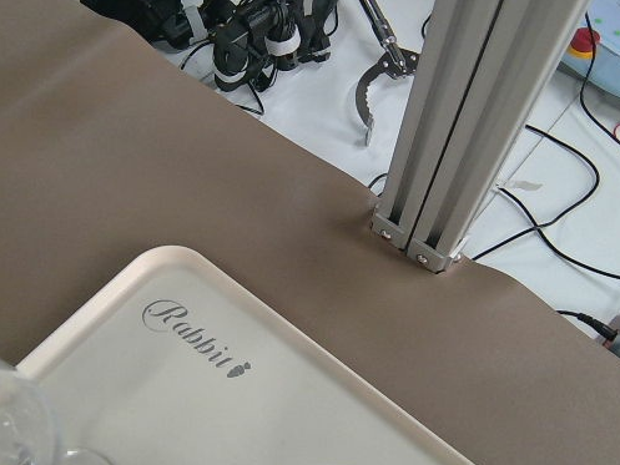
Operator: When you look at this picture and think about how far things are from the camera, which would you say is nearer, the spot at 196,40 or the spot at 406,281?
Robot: spot at 406,281
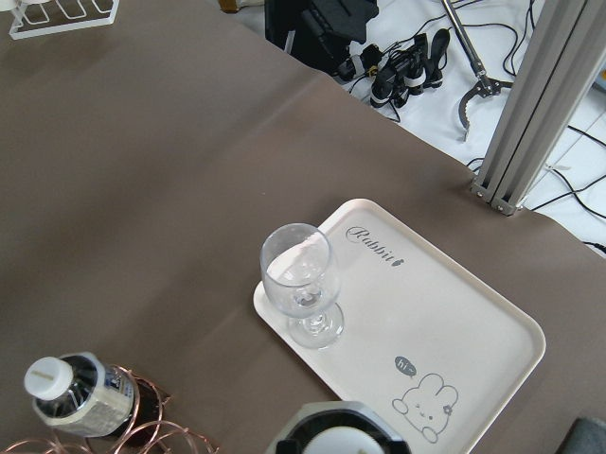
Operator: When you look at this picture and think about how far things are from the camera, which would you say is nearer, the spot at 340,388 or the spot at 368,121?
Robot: spot at 340,388
